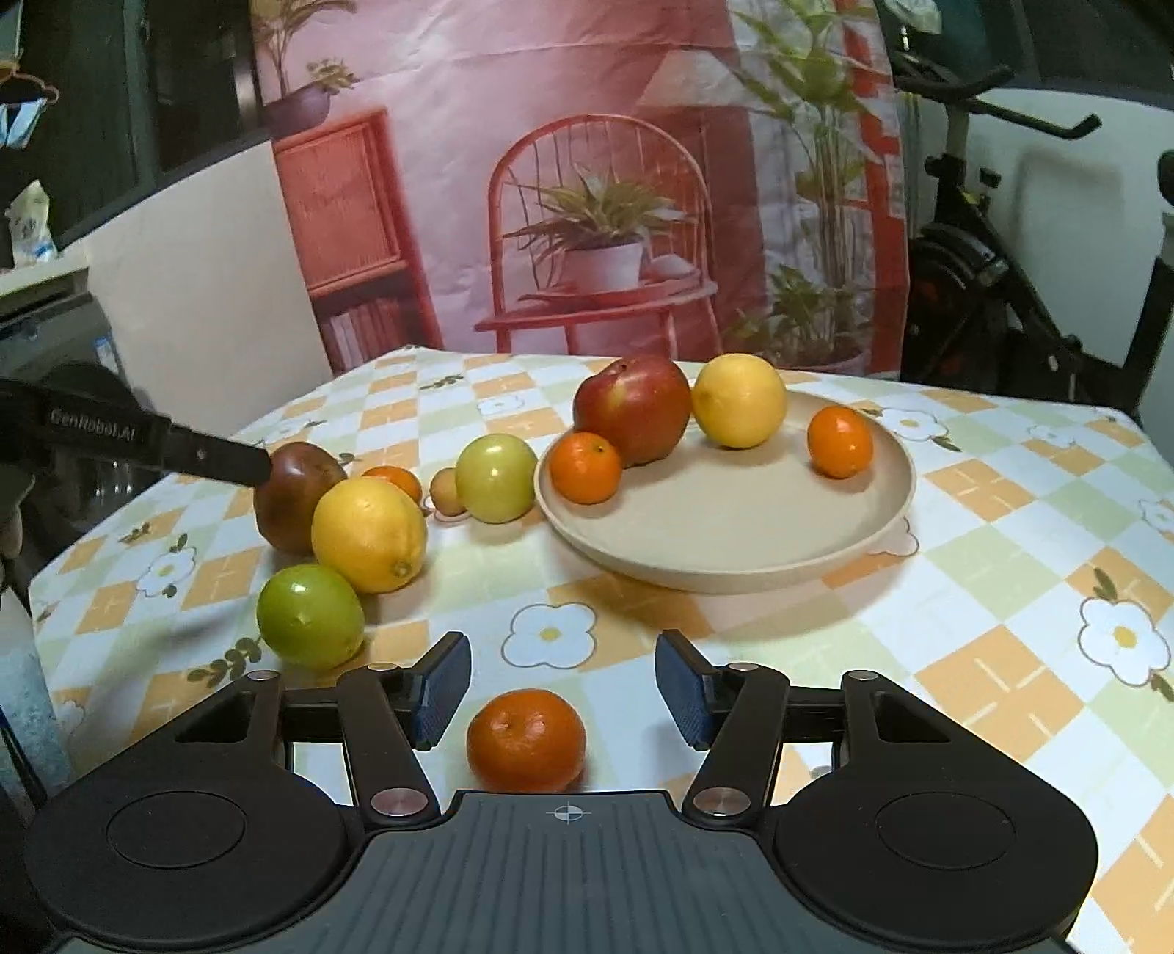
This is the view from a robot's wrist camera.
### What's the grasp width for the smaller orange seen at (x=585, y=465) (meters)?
0.037 meters.

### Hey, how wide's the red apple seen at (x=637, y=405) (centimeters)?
5.8 centimeters.

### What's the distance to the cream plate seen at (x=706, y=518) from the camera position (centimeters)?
26.3 centimeters.

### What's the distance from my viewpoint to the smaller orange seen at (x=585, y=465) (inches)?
10.7 inches.

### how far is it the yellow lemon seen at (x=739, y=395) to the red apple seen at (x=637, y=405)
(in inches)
2.3 inches.

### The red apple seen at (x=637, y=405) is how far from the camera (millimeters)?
280 millimeters.

